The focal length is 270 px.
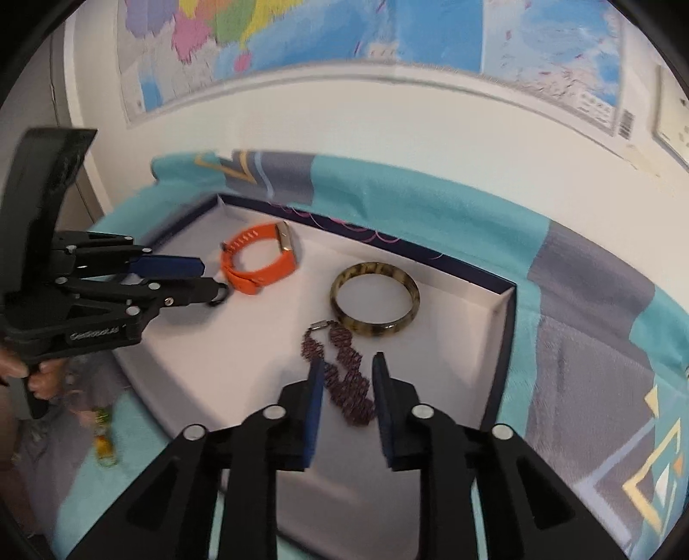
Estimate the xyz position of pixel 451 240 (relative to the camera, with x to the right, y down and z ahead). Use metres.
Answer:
(0.104, -0.057, 0.244)

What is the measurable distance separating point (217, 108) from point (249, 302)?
322 millimetres

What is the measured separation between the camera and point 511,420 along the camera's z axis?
12.2cm

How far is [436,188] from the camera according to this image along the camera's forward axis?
0.226 m

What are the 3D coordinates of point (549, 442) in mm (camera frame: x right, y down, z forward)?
(123, 88, 107)

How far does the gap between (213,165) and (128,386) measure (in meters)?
0.348

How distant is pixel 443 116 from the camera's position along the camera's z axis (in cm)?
18.7

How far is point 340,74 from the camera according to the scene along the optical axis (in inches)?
7.67

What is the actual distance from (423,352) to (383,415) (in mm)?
82

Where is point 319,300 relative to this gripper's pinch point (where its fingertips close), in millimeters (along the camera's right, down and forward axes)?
(-20, -34, 55)

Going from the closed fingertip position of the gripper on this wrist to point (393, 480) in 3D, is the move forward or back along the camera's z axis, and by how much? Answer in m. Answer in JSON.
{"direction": "back", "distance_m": 0.021}

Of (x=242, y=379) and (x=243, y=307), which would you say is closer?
(x=242, y=379)

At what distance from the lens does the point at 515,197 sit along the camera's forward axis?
0.201 meters

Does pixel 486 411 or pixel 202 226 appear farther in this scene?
pixel 202 226

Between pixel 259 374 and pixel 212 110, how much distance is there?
1.274 feet

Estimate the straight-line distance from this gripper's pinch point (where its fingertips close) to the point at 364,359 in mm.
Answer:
27

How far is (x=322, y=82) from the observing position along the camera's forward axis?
0.208m

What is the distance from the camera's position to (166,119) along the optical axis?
0.336 meters

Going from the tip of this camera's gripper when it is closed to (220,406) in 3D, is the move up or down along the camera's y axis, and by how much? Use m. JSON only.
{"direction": "down", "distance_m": 0.027}

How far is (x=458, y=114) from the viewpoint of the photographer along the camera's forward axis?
178 mm

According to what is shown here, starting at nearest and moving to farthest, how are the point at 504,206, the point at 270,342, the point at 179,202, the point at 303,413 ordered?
the point at 303,413, the point at 270,342, the point at 504,206, the point at 179,202

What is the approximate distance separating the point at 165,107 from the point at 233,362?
0.514 metres

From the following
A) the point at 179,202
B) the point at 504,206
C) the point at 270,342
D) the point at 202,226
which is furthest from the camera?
the point at 179,202

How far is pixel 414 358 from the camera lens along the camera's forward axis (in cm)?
15.4

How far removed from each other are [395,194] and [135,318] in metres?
0.238

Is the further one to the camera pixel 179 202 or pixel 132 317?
pixel 179 202

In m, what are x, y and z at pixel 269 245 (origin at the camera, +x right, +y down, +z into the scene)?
(-0.069, -0.047, 0.227)
